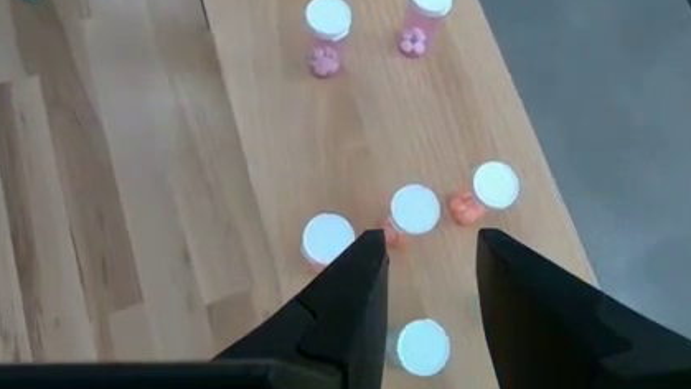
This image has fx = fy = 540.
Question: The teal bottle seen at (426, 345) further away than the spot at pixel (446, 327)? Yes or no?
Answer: No.

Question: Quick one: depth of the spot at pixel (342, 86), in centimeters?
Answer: Approximately 36.2cm.

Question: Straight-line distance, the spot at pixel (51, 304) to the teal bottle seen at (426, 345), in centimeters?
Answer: Approximately 33.6cm.

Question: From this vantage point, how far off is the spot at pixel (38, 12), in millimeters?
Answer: Approximately 515mm.

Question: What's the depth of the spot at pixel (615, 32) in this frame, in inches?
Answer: Approximately 61.4in.

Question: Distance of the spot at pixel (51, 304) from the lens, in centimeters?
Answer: Approximately 45.4cm.

